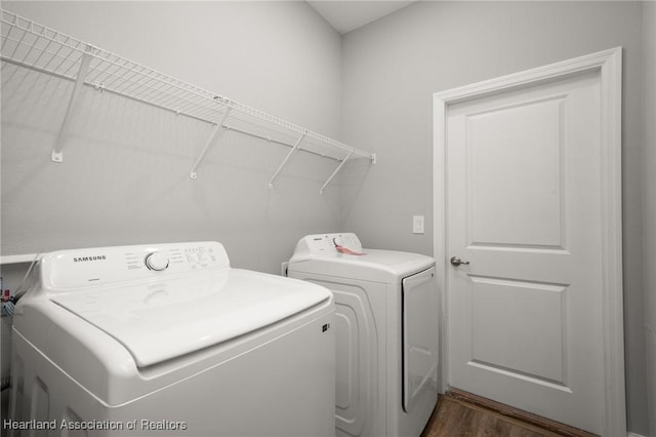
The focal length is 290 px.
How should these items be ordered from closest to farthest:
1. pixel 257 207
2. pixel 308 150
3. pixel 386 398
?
pixel 386 398 < pixel 257 207 < pixel 308 150

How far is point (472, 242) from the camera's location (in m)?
2.03

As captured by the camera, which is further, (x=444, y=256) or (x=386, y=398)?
(x=444, y=256)

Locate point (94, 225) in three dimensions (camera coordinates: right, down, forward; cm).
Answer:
(-92, 3, 115)

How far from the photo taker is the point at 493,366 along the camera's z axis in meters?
1.95

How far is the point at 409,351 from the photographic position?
144cm

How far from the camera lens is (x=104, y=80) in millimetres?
1156

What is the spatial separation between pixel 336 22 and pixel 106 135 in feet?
6.78

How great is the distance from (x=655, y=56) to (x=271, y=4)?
2037 mm

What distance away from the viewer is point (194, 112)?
1452mm

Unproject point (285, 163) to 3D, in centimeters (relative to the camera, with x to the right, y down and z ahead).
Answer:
(-28, -36, 193)

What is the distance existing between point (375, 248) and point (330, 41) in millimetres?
1793

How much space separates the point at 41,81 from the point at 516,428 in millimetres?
2808

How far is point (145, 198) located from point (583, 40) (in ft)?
8.05

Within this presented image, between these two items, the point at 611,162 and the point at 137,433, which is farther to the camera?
the point at 611,162

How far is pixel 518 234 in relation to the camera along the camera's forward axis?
186 centimetres

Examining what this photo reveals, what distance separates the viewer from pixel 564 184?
1734 mm

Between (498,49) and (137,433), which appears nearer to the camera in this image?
(137,433)

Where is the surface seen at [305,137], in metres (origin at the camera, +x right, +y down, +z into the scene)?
(-0.15, -0.56, 2.03)

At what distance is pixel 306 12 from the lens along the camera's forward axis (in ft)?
7.25

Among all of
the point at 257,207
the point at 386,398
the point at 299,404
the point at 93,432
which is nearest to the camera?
the point at 93,432

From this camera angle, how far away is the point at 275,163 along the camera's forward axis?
1.93 m

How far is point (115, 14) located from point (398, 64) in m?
1.83
